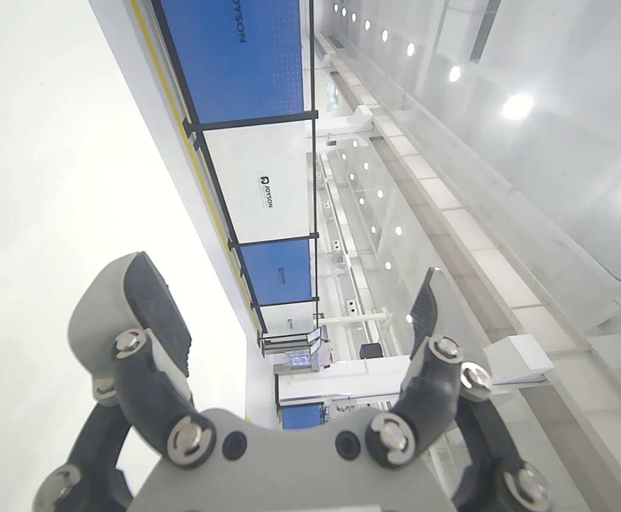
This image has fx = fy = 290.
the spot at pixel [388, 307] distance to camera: 5.18 m
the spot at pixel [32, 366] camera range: 0.20 m
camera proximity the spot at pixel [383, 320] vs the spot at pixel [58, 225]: the spot at pixel [58, 225]
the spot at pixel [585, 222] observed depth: 2.58 m
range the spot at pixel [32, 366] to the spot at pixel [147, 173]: 0.32 m
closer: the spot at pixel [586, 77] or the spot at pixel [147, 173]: the spot at pixel [147, 173]
